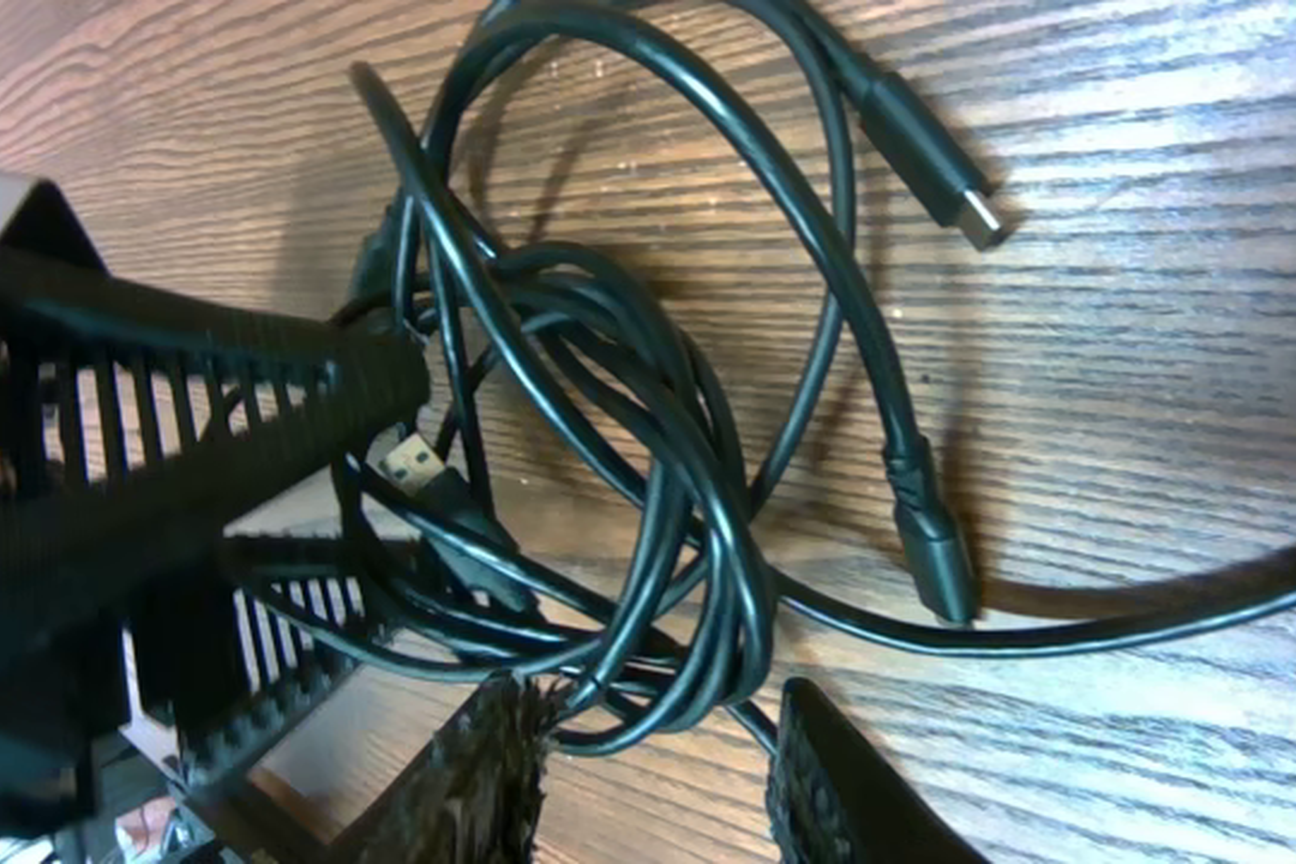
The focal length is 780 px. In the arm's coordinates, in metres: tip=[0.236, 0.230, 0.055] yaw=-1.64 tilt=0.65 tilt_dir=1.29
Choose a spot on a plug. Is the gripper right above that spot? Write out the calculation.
Plug: at (939, 560)
Going straight down, the gripper lands at: (877, 531)
Gap right in the picture ≈ 0.015 m
Gap up in the picture ≈ 0.003 m
Picture right, in the arm's axes = (cos(yaw), sin(yaw)) = (cos(-1.64), sin(-1.64)) = (-0.069, -0.998)
Picture up, in the arm's axes = (-sin(yaw), cos(yaw)) = (0.998, -0.069)
Move = gap right × picture right + gap up × picture up = 0.015 × (-0.069, -0.998) + 0.003 × (0.998, -0.069) = (0.002, -0.015) m
Goal = tip + move = (0.236, 0.230) + (0.002, -0.015) = (0.238, 0.215) m
Length of the move = √(0.002² + (-0.015)²) = 0.015 m
Lined up (within 0.02 m)? 0.015 < 0.02, so yes
